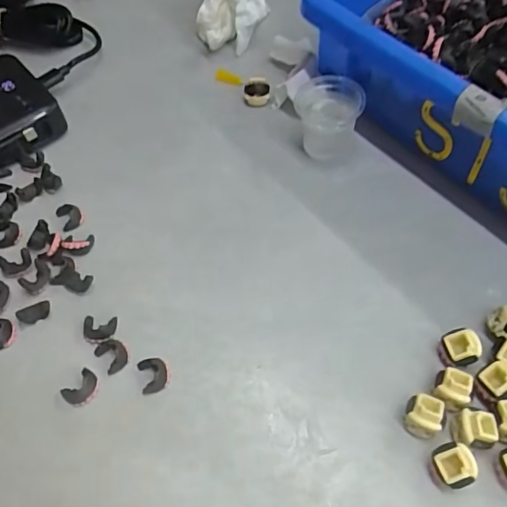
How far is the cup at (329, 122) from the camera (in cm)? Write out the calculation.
Opposite edges: (329, 75), (329, 160)
Real size ~ 5.0 cm
Apparent size = 160 - 75 = 85 px
Focal length ~ 500 px
Depth = focal length * real size / apparent size = 500 * 5.0 / 85 = 29.4 cm
